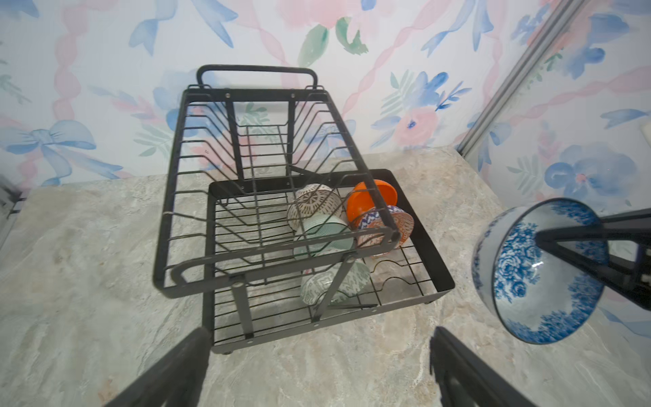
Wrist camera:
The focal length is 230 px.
Say the depth of the spot at pixel (556,85).
(A) 55.8 cm (B) 28.2 cm (C) 39.7 cm (D) 20.1 cm
=> A
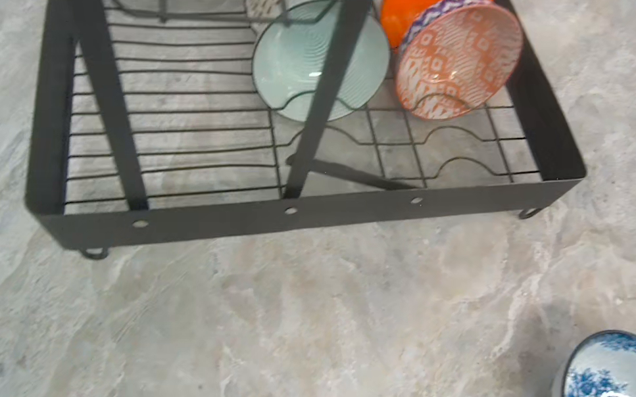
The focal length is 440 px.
Say the depth of the spot at pixel (403,244).
(A) 73.8 cm (B) 37.8 cm (C) 144.3 cm (D) 281.8 cm
=> B
